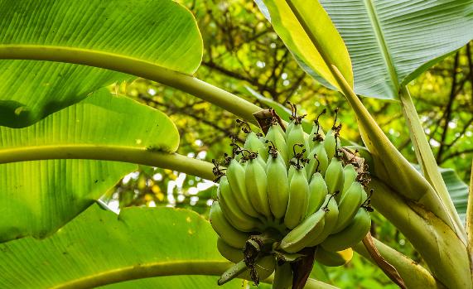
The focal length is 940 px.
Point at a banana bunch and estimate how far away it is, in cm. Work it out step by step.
Location: (289, 200)
Edge pixels: (219, 280), (340, 149)
Apparent size = sqrt((340 - 219)^2 + (280 - 149)^2) = 178 px
True size: about 33.1 cm
Distance from the camera = focal length * true size / apparent size = 940 * 33.1 / 178 = 174.8 cm
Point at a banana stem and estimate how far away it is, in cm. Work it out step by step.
Location: (427, 156)
Edge pixels: (401, 89), (464, 234)
Apparent size = sqrt((464 - 401)^2 + (234 - 89)^2) = 158 px
True size: about 34.8 cm
Distance from the camera = focal length * true size / apparent size = 940 * 34.8 / 158 = 207.0 cm
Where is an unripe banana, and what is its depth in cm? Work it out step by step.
Location: (277, 186)
Edge pixels: (277, 154), (279, 218)
Apparent size = sqrt((279 - 277)^2 + (218 - 154)^2) = 64 px
True size: about 11.7 cm
Distance from the camera = focal length * true size / apparent size = 940 * 11.7 / 64 = 171.8 cm
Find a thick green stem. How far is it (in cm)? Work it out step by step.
Location: (393, 161)
Edge pixels: (332, 66), (465, 242)
Apparent size = sqrt((465 - 332)^2 + (242 - 66)^2) = 221 px
True size: about 45.0 cm
Distance from the camera = focal length * true size / apparent size = 940 * 45.0 / 221 = 191.4 cm
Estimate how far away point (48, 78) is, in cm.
218.9
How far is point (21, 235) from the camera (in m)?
2.335
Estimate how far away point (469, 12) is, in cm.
224.4
